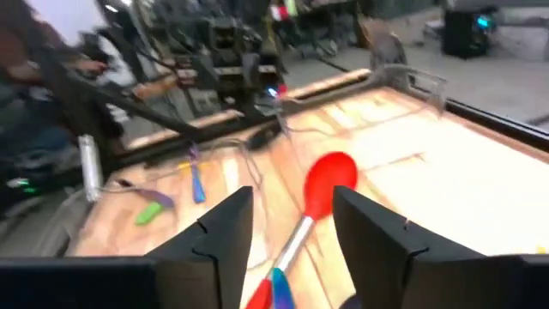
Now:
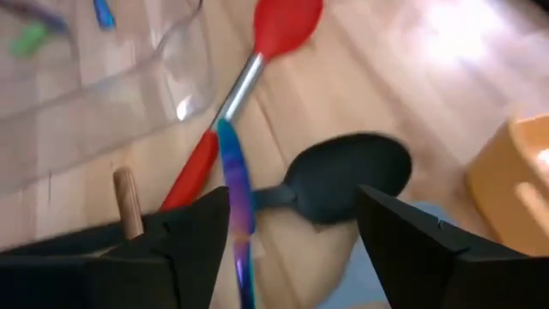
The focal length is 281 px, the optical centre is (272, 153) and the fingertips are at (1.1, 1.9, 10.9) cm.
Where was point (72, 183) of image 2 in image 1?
out of view
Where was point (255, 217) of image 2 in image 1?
out of view
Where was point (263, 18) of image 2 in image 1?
[311, 188]
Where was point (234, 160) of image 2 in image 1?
[284, 301]
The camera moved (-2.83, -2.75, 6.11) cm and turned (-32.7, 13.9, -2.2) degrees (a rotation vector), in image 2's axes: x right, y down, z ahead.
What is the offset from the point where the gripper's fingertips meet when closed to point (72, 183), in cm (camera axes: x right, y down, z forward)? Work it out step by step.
Match in image 1: out of view, so can't triangulate
Depth ≈ 24.9 cm
Right of the camera ≈ -18.0 cm
Down from the camera ≈ 2.7 cm
From the fingertips = (right, down, depth) − fingertips = (-18.0, 2.7, 24.9) − (1.1, 1.9, 10.9) = (-19.1, 0.8, 14.0) cm
Between the fingers? no
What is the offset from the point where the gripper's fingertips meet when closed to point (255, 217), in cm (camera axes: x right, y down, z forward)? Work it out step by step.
Match in image 1: out of view, so can't triangulate
Depth ≈ 23.0 cm
Right of the camera = (x − centre x) × depth / focal length = (255 − 272) × 23.0 / 281 = -1.4 cm
Down from the camera = (y − centre y) × depth / focal length = (217 − 153) × 23.0 / 281 = 5.2 cm
From the fingertips = (right, down, depth) − fingertips = (-1.4, 5.2, 23.0) − (1.1, 1.9, 10.9) = (-2.5, 3.3, 12.1) cm
Between the fingers? no
